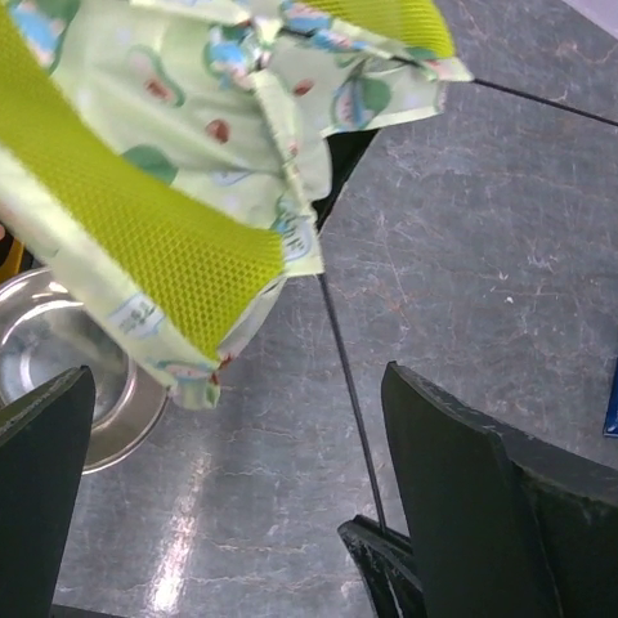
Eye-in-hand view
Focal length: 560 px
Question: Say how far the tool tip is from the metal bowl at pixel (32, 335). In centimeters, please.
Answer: 28.5 centimetres.

